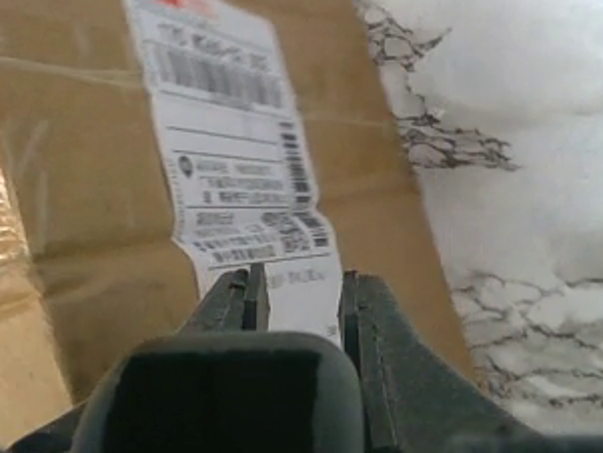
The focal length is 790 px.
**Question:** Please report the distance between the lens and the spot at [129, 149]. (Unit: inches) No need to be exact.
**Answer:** 7

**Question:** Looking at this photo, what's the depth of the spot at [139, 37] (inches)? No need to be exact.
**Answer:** 8

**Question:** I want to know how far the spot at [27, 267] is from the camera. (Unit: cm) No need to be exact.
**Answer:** 14

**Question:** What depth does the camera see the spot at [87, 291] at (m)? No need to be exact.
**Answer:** 0.15

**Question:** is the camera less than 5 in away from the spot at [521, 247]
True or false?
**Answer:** False

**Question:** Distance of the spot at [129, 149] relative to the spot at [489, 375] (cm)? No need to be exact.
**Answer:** 19

